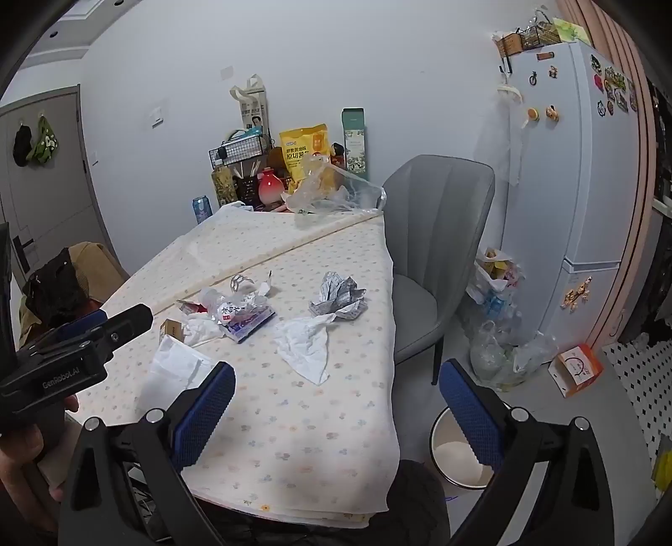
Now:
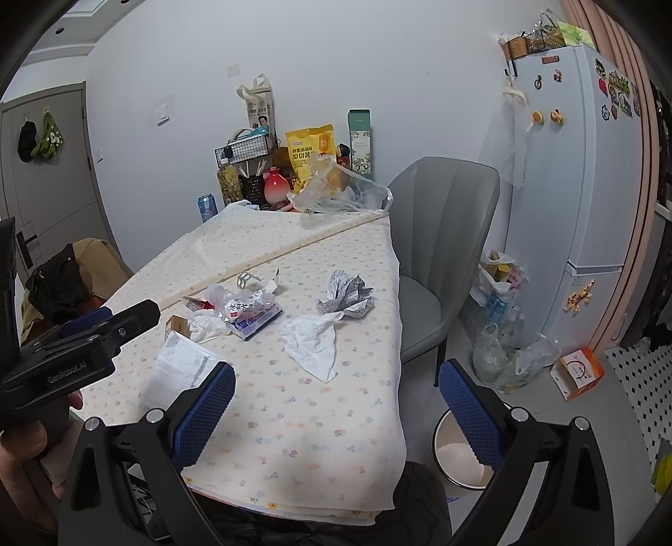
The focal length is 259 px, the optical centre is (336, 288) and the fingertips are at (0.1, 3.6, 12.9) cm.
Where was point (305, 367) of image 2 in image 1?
[297, 369]
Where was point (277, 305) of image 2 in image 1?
[270, 307]
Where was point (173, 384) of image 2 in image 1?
[168, 388]
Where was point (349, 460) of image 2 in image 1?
[341, 463]
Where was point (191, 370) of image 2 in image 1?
[185, 374]
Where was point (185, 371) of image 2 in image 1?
[179, 375]
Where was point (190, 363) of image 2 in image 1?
[184, 367]
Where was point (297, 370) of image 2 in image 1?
[290, 373]
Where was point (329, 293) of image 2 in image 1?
[321, 295]
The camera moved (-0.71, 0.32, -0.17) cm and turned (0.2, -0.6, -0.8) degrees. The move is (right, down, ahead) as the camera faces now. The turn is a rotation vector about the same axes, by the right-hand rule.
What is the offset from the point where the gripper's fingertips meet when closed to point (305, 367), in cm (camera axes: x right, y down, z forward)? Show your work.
Match in image 1: (297, 369)
Lens distortion: small
Without the rotation = (297, 369) rotated by (-0.2, 0.6, 0.8) degrees = (299, 369)
Disparity in x = 299 − 305 = -6 px, too small to triangulate
Depth ≈ 28.2 cm
Right of the camera ≈ -3.5 cm
Down from the camera ≈ 8.9 cm
Offset = (right, down, depth) − fingertips = (-3.5, 8.9, 28.2) − (0.1, 3.6, 12.9) = (-3.6, 5.3, 15.3) cm
Is that point where the fingertips would close? no
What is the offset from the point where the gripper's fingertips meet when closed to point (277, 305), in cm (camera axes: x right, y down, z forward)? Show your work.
Match in image 1: (270, 307)
Lens distortion: small
Without the rotation = (270, 307) rotated by (-0.2, 0.6, 0.8) degrees = (273, 307)
Disparity in x = 273 − 277 = -4 px, too small to triangulate
Depth ≈ 37.1 cm
Right of the camera = (x − centre x) × depth / focal length = (277 − 336) × 37.1 / 259 = -8.5 cm
Down from the camera = (y − centre y) × depth / focal length = (305 − 288) × 37.1 / 259 = 2.4 cm
Offset = (right, down, depth) − fingertips = (-8.5, 2.4, 37.1) − (0.1, 3.6, 12.9) = (-8.6, -1.2, 24.2) cm
Is that point where the fingertips would close? no
